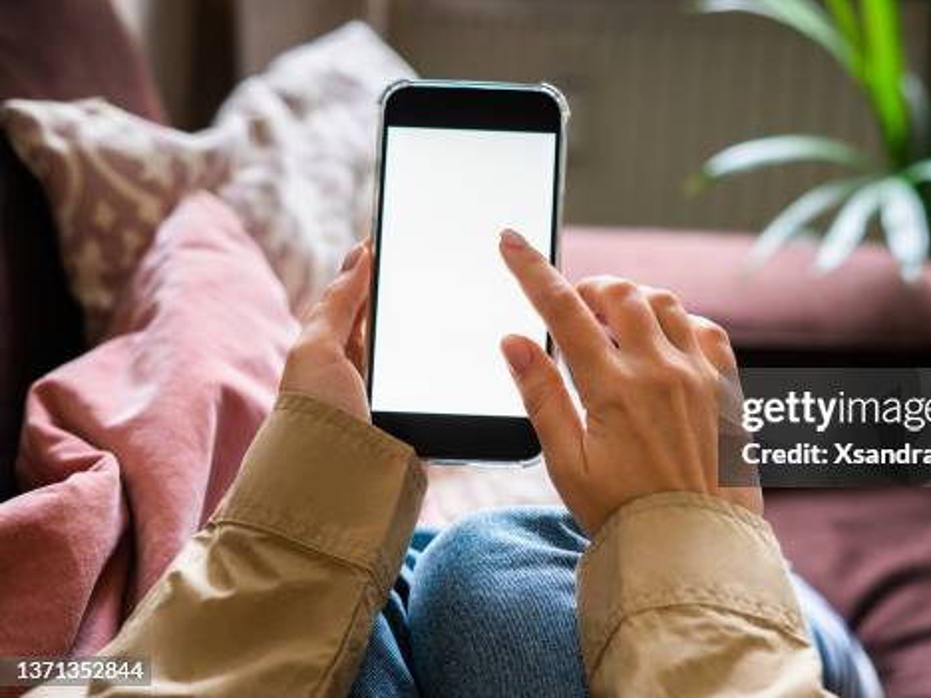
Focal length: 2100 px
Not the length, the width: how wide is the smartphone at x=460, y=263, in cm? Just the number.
6.7
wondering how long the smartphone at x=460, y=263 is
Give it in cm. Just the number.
14.0
